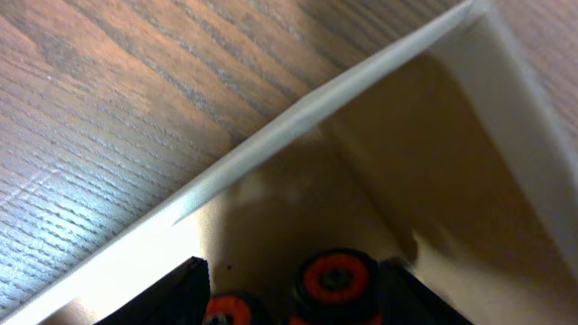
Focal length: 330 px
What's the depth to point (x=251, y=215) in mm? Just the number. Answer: 144
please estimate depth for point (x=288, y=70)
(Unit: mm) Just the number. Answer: 146
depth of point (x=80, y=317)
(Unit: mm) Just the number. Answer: 131
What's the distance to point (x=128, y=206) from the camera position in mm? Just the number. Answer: 134
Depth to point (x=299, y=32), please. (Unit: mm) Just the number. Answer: 147
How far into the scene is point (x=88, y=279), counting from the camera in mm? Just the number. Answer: 131
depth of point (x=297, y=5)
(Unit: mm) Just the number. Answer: 146
